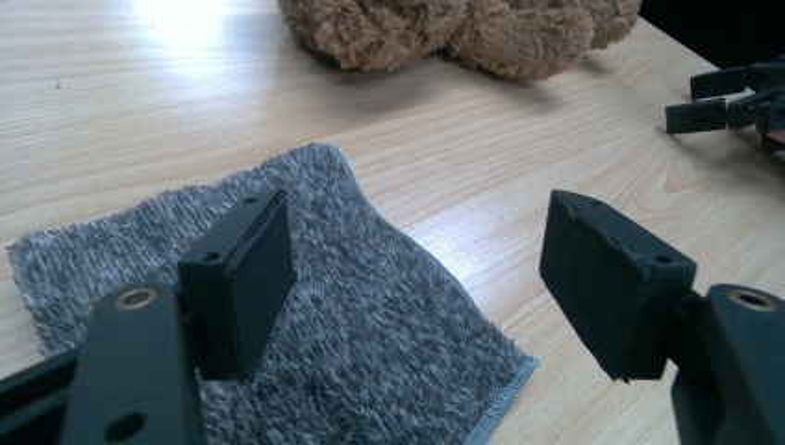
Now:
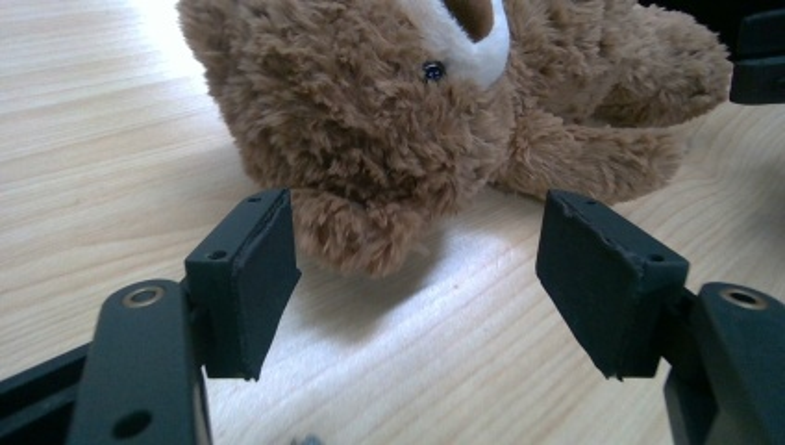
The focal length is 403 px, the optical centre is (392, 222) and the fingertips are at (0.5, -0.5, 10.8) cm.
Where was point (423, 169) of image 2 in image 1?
out of view
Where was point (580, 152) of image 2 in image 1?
[519, 26]
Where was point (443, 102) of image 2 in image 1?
out of view
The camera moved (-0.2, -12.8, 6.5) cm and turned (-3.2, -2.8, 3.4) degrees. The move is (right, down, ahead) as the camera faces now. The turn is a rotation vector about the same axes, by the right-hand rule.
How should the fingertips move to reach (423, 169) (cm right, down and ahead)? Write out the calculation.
In image 1: out of view, so can't triangulate
Estimated depth ≈ 15.7 cm
Right of the camera = (x − centre x) × depth / focal length = (423 − 392) × 15.7 / 403 = 1.2 cm
Down from the camera = (y − centre y) × depth / focal length = (169 − 222) × 15.7 / 403 = -2.1 cm
Offset = (right, down, depth) − fingertips = (1.2, -2.1, 15.7) − (0.5, -0.5, 10.8) = (0.7, -1.6, 4.9) cm
Between the fingers? no
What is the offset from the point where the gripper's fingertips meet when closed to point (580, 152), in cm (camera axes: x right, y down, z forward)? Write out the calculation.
In image 1: (519, 26)
Lens distortion: small
With the camera's turn undone = (519, 26) rotated by (3.2, 2.8, -3.4) degrees = (532, -14)
Disparity in y = -14 − 152 = -166 px
Pixels from centre = -14 − 222 = -236 px
Depth = (focal length × move down − pixels from centre × move ahead) / disparity = (403 × (-12.8) − (-236) × 6.5) / (-166) = (-5158.4 − (-1534)) / (-166) = -3624.4 / (-166) = 21.8 cm
Right of the camera = (x − centre x) × depth / focal length = (580 − 392) × 21.8 / 403 = 10.2 cm
Down from the camera = (y − centre y) × depth / focal length = (152 − 222) × 21.8 / 403 = -3.8 cm
Offset = (right, down, depth) − fingertips = (10.2, -3.8, 21.8) − (0.5, -0.5, 10.8) = (9.7, -3.3, 11.0) cm
Between the fingers? no
